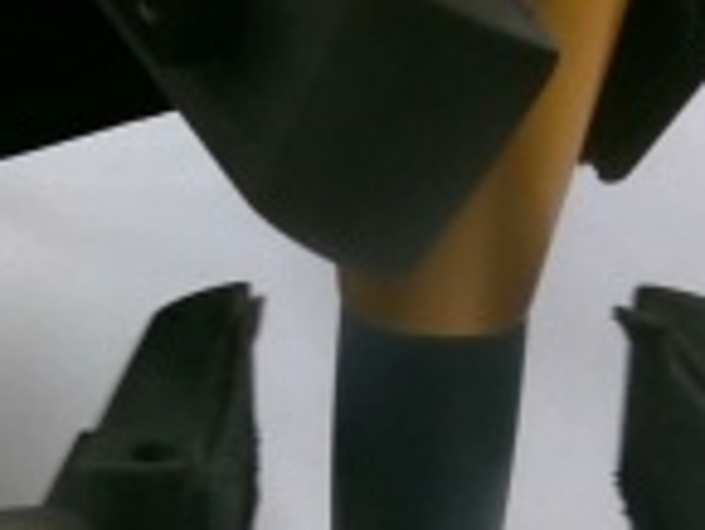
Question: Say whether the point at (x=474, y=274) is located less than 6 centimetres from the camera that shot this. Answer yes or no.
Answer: No

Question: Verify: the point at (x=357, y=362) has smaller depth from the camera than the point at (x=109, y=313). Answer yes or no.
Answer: Yes

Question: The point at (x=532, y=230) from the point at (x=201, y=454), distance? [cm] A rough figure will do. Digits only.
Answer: 3

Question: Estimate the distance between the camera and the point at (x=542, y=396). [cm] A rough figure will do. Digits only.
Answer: 27

